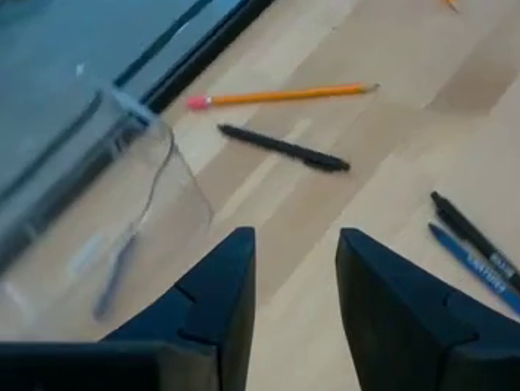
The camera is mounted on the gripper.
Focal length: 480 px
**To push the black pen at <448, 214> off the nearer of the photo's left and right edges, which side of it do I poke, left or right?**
left

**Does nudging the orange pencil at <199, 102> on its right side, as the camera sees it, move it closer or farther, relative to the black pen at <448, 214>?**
farther

